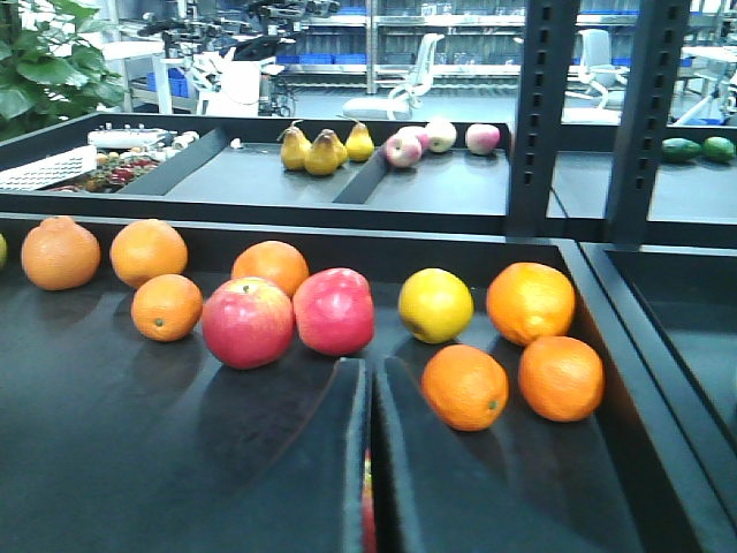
Estimate the real-world distance between the tray at (674,296) and the apple at (247,313). [centimeters] No need to be exact. Say it as you would aloud.
Answer: fifty-four centimetres
The apple at (247,313) or the tray at (674,296): which one is farther away from the camera?
Answer: the tray
Measured side to side, is the apple at (247,313) larger than 20 centimetres?
Answer: no
